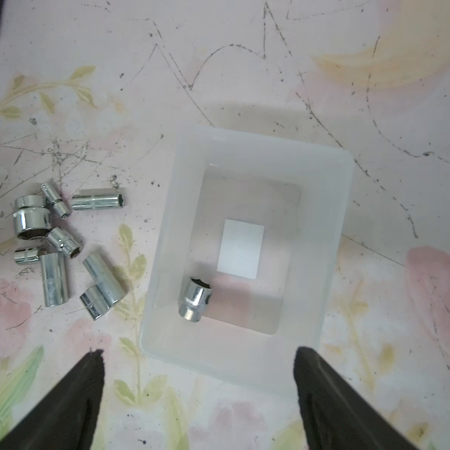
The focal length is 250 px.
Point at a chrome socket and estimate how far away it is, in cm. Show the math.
Location: (54, 197)
Edge pixels: (43, 183), (66, 216)
Span in pixels = sqrt((66 - 43)**2 + (216 - 183)**2) = 40 px
Physical span ~ 3.9 cm
Distance from the camera = focal length * physical span / span in pixels = 250 * 3.9 / 40 = 24.4 cm
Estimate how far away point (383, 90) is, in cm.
21.6
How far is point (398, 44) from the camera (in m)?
0.216
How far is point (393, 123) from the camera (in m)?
0.214
